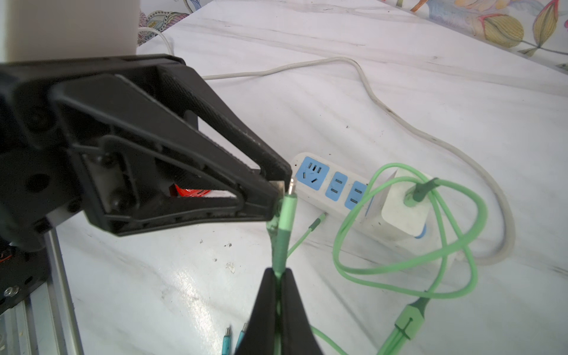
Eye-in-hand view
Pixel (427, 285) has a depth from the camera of 0.209 m.
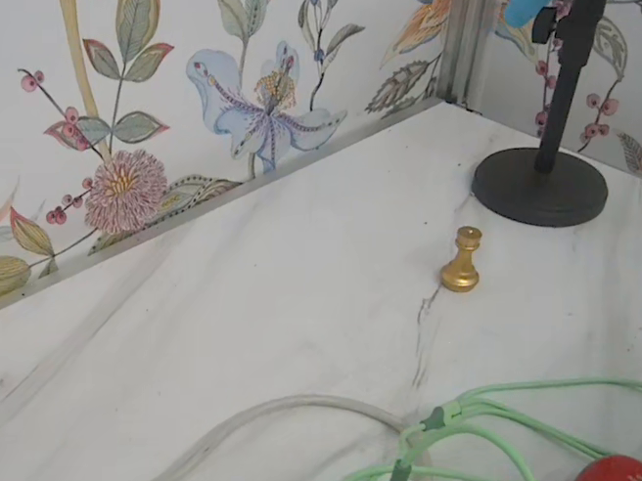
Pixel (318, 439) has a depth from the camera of 0.432 m.
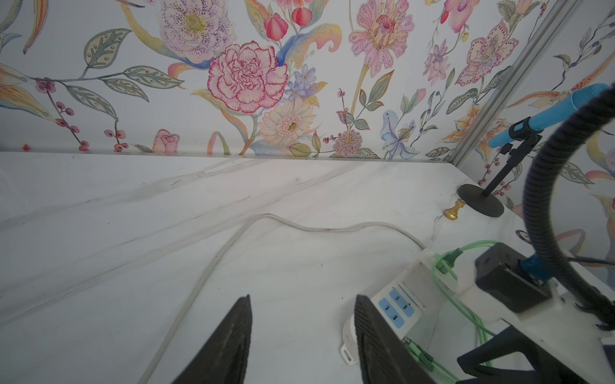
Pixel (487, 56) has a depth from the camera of 0.591 m.
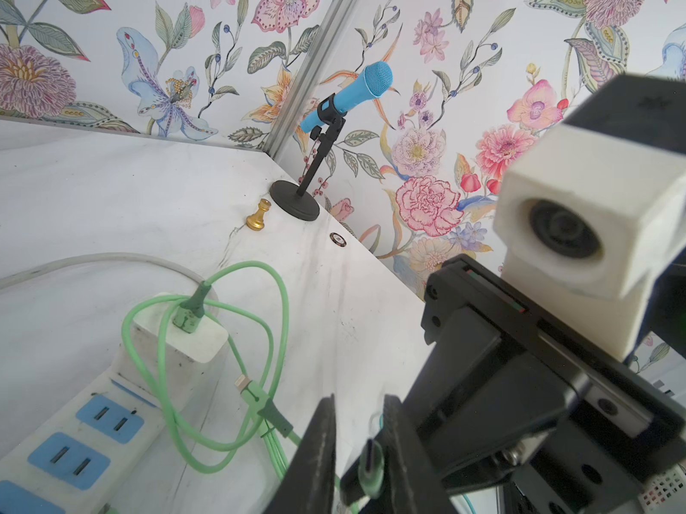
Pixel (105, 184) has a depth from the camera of 0.358 m.
